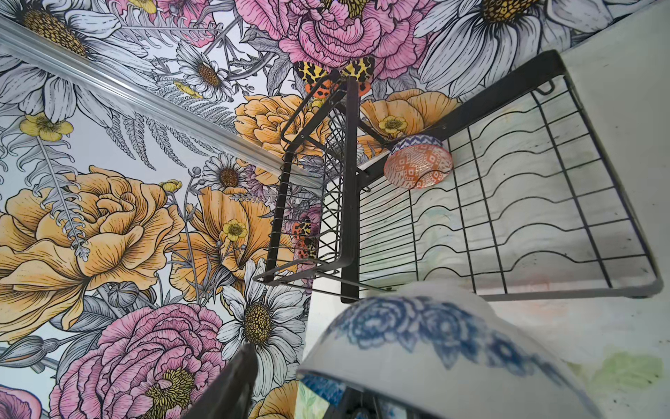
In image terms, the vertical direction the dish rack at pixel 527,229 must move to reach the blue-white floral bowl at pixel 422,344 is down.
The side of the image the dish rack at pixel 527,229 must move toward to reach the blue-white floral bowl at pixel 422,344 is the left.
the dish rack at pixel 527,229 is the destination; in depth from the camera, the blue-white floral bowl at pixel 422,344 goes farther
